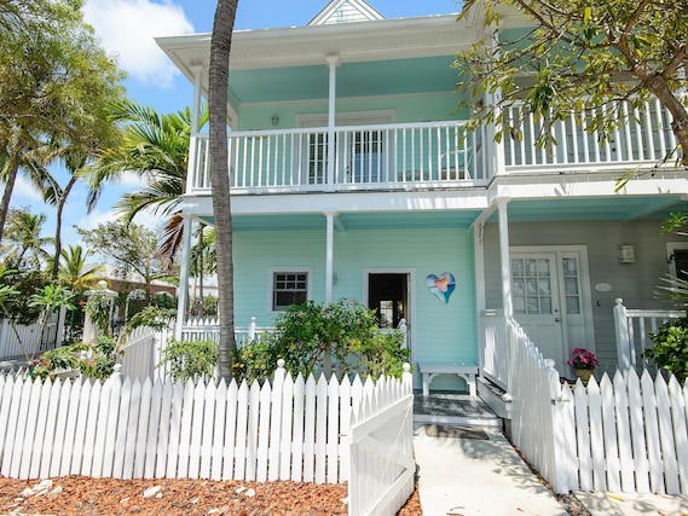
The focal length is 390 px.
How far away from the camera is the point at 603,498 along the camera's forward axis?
3294 millimetres

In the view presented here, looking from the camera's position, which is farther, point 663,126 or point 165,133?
point 165,133

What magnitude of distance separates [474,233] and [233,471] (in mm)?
5738

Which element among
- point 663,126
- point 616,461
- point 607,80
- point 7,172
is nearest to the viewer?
point 616,461

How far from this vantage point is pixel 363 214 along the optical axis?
701 centimetres

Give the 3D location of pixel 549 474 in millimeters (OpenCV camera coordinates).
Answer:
(1899, 1998, 3594)

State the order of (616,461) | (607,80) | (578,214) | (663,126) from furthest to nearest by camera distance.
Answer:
(578,214) > (663,126) > (607,80) > (616,461)

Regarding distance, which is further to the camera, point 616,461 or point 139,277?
point 139,277

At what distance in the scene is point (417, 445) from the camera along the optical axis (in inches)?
181

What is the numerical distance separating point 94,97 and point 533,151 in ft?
25.3

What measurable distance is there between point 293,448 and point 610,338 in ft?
20.1

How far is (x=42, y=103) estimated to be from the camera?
700 centimetres

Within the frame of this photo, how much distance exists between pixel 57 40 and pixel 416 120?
6674mm

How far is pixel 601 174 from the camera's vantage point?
18.0 feet

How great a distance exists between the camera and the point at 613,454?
11.3ft

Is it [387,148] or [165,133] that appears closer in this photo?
[387,148]

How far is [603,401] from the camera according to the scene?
350 cm

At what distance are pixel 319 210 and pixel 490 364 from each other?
3751mm

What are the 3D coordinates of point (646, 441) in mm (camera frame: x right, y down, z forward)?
(2763, 1679, 3548)

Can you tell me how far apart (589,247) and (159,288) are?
26838 millimetres

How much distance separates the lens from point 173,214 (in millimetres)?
10402

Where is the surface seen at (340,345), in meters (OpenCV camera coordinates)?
(-0.05, 1.21, 5.43)

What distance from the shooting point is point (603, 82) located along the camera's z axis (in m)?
3.94
